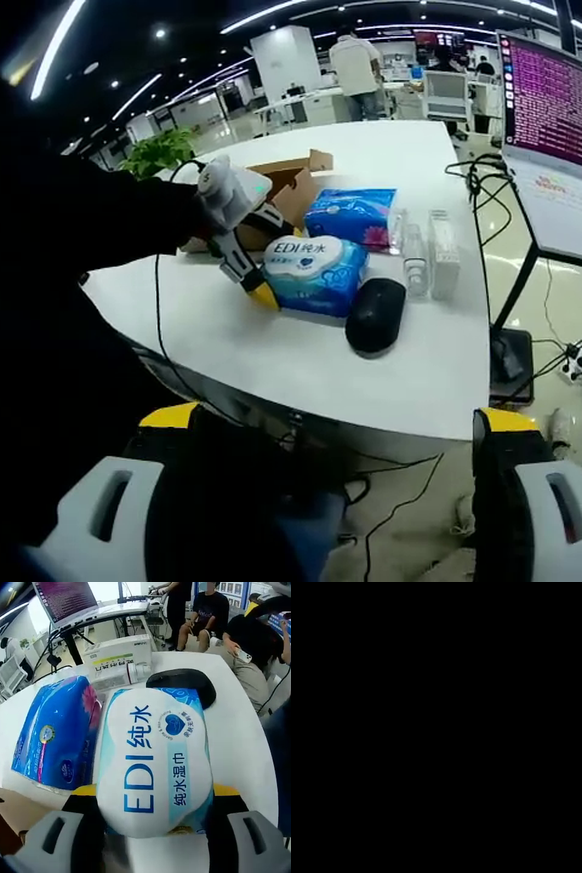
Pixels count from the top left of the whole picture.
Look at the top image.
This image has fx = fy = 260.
measured distance the spot at x=318, y=88 to the spot at x=445, y=216 (mm) ... 5858
extra camera distance the spot at x=209, y=109 compared to the spot at x=161, y=450 (mm) ... 5310
deeper object, the spot at x=318, y=88 vs the spot at x=466, y=146 ... spot at x=318, y=88
camera-to-spot at x=296, y=373 distance (mm) ... 284
depth offset the spot at x=445, y=216 relative to the spot at x=438, y=424 (mm) ... 94
